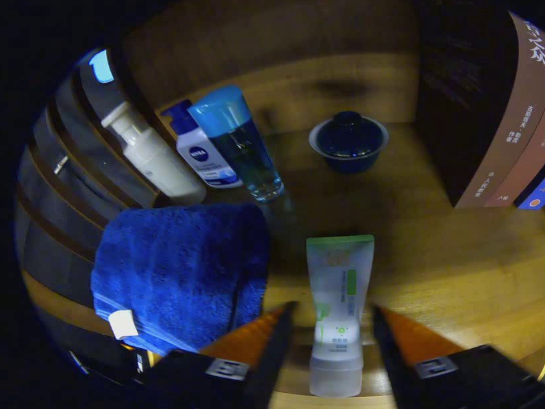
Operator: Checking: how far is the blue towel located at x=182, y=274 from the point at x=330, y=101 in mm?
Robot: 266
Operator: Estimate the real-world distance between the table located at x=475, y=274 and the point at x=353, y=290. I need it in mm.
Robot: 107
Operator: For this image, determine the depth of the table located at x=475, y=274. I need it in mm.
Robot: 110
